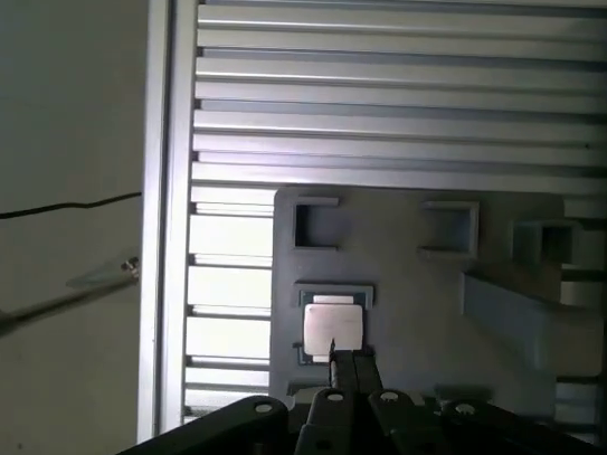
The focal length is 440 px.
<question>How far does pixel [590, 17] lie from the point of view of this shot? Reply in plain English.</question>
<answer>Depth: 32.2 cm.</answer>
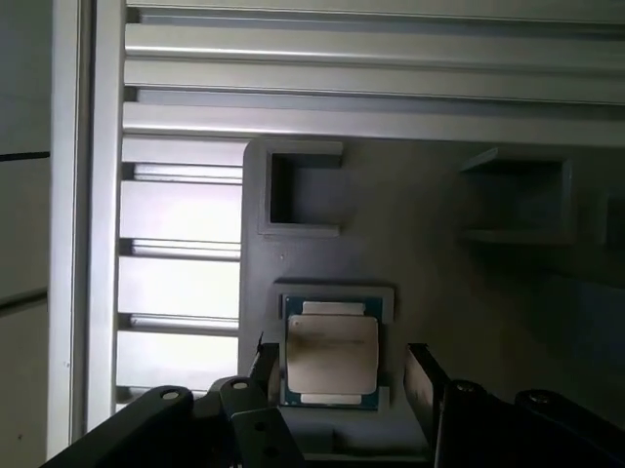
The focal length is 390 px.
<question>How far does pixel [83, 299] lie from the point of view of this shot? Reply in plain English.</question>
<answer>Depth: 20.6 cm.</answer>
